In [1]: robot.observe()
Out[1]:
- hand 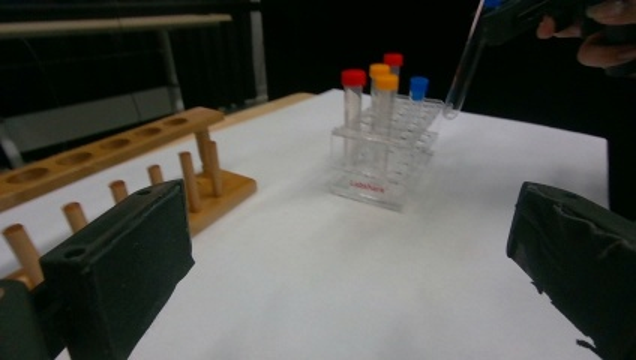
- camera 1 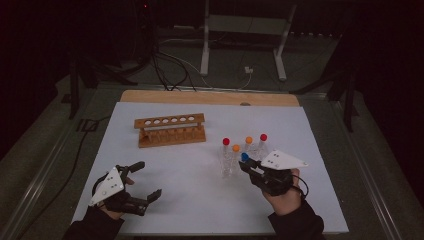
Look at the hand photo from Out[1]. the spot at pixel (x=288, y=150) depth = 45.5 cm
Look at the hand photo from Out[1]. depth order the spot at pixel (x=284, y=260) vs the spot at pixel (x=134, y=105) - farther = the spot at pixel (x=134, y=105)
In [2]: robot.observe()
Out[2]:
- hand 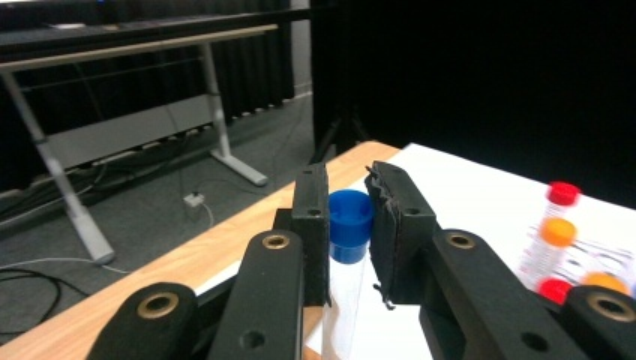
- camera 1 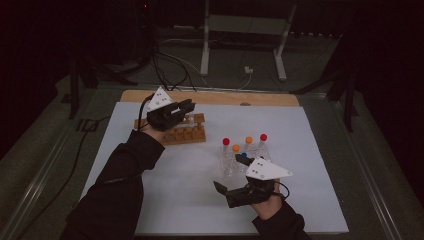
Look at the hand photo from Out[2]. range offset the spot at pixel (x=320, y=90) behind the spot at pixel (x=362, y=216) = 137.3 cm
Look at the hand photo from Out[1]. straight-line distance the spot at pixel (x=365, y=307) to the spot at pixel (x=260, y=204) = 15.8 cm
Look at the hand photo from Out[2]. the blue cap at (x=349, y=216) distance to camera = 8.8 cm
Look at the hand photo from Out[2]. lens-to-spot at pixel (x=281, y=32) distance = 232.5 cm
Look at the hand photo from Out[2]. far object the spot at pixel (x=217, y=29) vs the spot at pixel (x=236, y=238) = the spot at pixel (x=217, y=29)
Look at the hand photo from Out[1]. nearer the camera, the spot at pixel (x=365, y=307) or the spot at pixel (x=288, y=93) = the spot at pixel (x=365, y=307)
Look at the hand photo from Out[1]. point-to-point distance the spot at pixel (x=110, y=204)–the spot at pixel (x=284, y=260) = 20.9 cm
